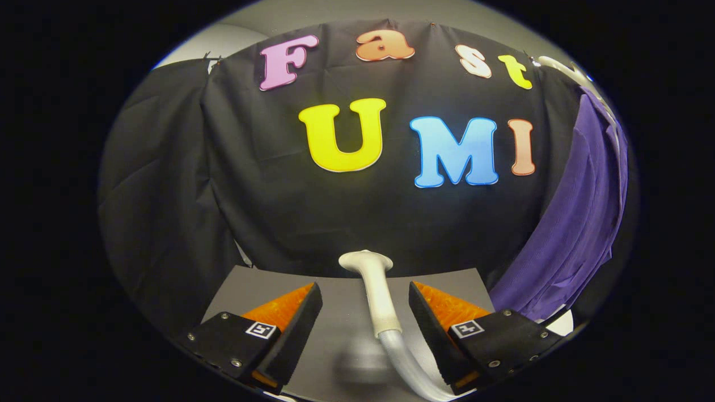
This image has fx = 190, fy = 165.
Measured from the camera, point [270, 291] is 29cm away.
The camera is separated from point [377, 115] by 66cm.
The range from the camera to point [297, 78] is 59cm.
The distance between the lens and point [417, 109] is 61cm.
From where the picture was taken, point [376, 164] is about 73cm away.
